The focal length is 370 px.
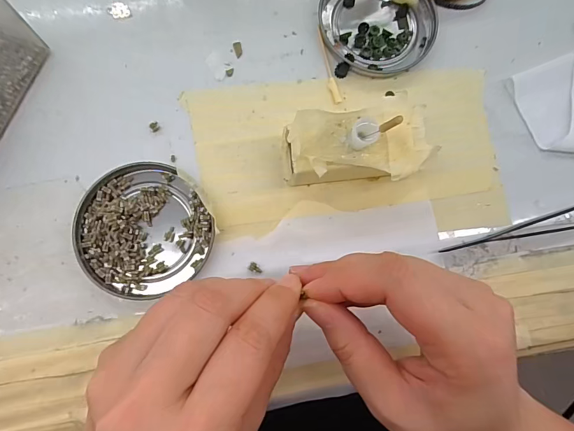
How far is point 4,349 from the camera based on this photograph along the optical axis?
0.701 ft

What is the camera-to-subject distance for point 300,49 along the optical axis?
0.25 m

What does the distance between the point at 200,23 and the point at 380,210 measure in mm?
173

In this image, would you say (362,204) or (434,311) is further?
(362,204)

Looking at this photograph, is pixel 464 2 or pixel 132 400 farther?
pixel 464 2

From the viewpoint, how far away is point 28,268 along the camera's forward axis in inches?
8.75

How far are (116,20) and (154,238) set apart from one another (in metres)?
0.15

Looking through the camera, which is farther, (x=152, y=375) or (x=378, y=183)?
(x=378, y=183)

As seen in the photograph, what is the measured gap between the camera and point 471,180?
24.4 centimetres

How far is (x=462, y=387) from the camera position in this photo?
0.453 ft

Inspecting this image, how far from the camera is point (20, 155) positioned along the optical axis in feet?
0.75

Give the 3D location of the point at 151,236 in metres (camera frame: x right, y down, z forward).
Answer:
(-0.083, 0.013, 0.227)

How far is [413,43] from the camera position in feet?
0.83

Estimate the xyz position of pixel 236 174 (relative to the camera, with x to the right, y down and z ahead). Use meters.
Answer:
(-0.032, -0.026, 0.235)

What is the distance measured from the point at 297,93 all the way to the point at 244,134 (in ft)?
0.15

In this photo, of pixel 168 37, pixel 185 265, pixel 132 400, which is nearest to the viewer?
pixel 132 400

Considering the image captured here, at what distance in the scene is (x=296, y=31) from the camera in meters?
0.25

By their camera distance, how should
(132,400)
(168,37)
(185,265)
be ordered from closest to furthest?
(132,400) → (185,265) → (168,37)

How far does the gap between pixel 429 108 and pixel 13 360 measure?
0.979 feet

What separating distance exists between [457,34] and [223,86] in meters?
0.17

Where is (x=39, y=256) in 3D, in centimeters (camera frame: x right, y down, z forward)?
(-14.9, 2.4, 22.3)

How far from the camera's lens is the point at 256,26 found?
0.819ft

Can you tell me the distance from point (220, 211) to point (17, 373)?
0.472 feet
